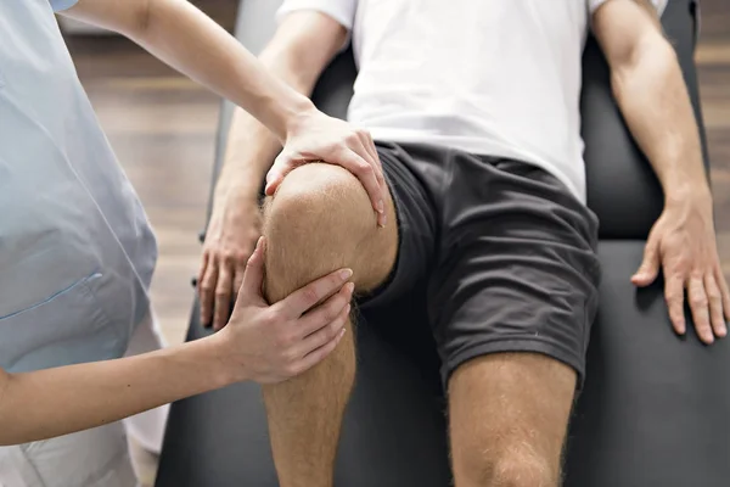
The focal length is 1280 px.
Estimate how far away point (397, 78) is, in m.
1.739
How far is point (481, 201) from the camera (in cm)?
165.9
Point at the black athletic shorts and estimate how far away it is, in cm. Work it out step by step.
Position in the image: (492, 255)
Opposite edges: (380, 143), (587, 347)
Apparent size = √((587 − 380)² + (347 − 143)²) = 291 px
Physical size ≈ 37.0 cm
Depth = focal length × physical size ÷ apparent size = 1280 × 37.0 ÷ 291 = 162.7 cm
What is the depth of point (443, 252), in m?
1.639
